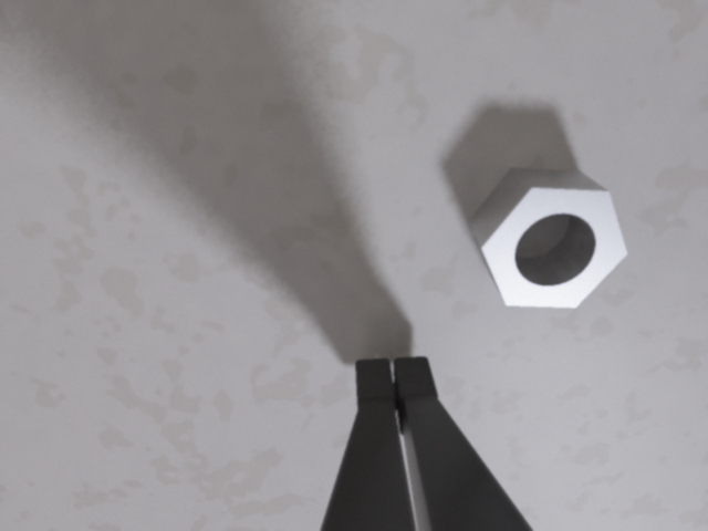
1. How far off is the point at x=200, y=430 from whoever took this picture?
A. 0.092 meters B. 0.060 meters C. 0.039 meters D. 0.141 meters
D.
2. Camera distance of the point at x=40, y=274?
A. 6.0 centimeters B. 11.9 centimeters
B.
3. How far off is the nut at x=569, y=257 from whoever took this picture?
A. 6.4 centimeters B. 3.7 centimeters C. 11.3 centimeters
C.
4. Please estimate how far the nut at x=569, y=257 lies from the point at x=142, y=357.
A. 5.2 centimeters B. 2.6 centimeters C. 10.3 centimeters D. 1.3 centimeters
C.
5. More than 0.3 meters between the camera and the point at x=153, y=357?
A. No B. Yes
A.
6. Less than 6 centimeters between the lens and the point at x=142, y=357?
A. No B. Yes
A.
